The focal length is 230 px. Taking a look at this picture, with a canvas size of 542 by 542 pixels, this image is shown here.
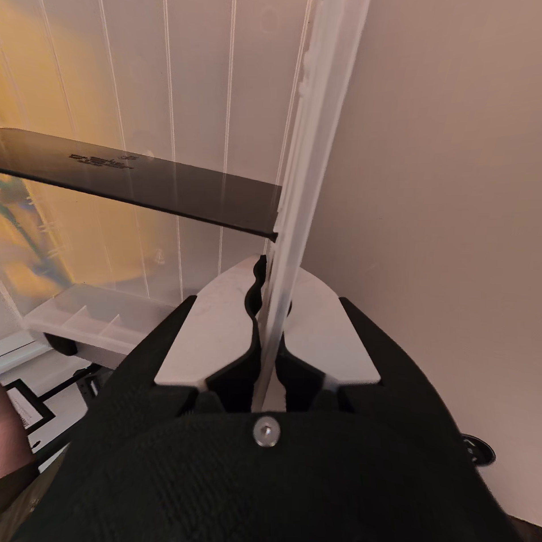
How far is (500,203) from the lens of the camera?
0.471 feet

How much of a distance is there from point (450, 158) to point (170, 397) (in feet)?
0.644

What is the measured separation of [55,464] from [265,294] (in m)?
0.635

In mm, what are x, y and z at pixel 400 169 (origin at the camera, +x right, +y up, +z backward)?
(90, 71, -161)

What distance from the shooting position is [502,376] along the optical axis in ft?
0.570

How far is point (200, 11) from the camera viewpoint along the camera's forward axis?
121 mm

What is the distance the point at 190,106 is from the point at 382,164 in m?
0.134

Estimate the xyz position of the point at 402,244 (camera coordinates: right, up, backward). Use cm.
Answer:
(10.1, 2.0, -17.6)

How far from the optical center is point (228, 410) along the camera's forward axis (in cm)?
11.0

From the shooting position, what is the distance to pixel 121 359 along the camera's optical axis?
1.606 feet

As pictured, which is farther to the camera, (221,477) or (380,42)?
(380,42)

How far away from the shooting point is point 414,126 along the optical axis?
0.494ft

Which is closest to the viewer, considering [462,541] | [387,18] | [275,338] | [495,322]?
[462,541]

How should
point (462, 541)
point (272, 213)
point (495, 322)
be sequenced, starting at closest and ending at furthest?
point (462, 541) → point (272, 213) → point (495, 322)

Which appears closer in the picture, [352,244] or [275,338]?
[275,338]

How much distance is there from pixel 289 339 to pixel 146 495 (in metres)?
0.049

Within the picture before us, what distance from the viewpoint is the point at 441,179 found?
0.502 ft

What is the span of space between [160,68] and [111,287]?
180 millimetres

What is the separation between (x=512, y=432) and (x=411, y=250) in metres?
0.167

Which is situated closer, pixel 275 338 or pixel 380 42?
pixel 275 338

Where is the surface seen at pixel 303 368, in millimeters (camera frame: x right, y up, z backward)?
(9, -29, -67)

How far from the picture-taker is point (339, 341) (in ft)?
0.248

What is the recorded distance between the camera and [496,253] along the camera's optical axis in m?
0.152
